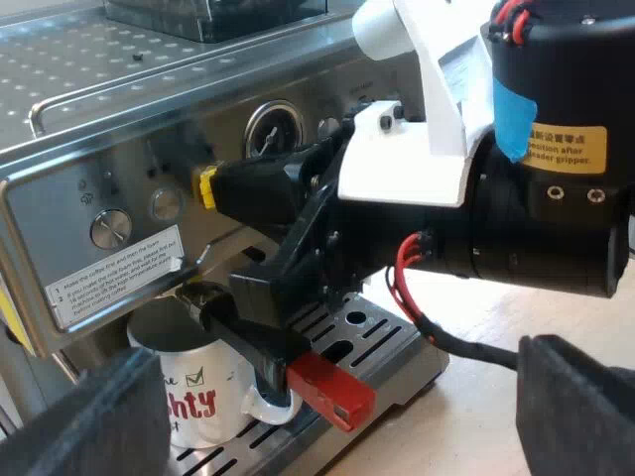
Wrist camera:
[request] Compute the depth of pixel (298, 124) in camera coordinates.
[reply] 35.3 cm
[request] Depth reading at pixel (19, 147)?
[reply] 24.4 cm
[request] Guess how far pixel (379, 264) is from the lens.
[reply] 26.1 cm
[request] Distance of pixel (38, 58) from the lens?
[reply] 35.3 cm
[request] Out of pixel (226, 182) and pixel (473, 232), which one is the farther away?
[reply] pixel (226, 182)
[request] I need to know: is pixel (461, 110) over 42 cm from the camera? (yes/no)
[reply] no
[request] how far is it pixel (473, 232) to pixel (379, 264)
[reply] 4.6 cm
